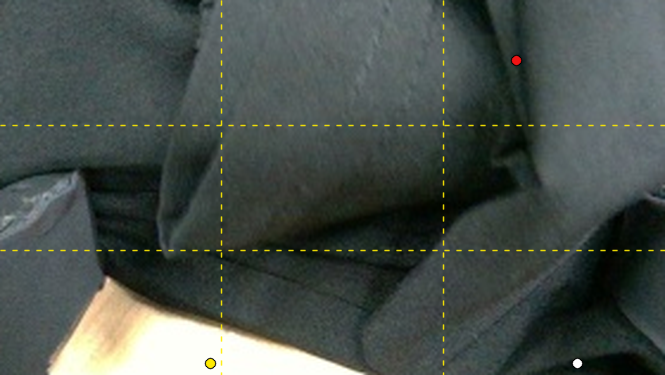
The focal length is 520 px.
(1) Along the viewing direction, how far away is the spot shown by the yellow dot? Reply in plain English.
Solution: The camera is 8.7 cm from the spot shown by the yellow dot.
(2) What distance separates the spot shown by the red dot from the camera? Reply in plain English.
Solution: 6.6 cm.
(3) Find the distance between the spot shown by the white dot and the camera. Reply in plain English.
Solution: Close to 8.0 cm.
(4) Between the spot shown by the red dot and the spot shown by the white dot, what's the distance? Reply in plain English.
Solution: 4.8 cm or so.
